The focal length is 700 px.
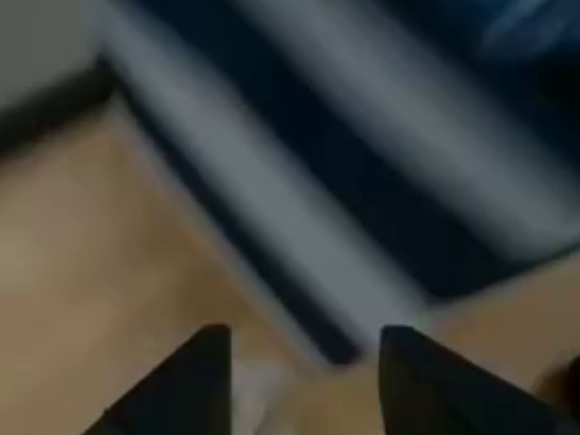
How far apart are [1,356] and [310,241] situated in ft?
0.61

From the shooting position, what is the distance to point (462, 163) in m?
0.17

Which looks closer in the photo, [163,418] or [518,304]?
[163,418]

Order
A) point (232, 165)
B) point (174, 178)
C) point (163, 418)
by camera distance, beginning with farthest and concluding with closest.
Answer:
1. point (174, 178)
2. point (232, 165)
3. point (163, 418)

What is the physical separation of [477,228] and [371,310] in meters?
0.10

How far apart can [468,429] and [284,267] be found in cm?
24.4

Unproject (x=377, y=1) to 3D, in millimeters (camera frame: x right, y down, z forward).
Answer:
(20, -49, 162)

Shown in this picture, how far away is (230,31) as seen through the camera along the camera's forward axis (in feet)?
0.70

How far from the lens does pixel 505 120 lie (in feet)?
0.51

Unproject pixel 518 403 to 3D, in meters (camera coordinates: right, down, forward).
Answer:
(0.026, 0.021, 0.080)

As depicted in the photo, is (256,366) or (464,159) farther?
(256,366)

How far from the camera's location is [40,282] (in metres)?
0.38

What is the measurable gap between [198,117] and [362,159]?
97 millimetres

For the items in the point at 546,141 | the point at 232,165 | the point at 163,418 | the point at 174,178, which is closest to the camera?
the point at 163,418

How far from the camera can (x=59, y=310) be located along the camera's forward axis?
370 millimetres

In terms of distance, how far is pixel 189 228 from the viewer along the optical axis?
1.337 feet

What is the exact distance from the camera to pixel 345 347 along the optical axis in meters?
0.33

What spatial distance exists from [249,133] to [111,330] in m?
0.17

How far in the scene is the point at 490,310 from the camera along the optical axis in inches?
16.35

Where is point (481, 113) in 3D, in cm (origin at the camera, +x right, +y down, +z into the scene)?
(4.2, -2.3, 16.0)

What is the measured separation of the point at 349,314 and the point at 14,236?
0.20 metres

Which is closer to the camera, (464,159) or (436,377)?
(436,377)

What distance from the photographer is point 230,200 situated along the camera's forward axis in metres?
0.32
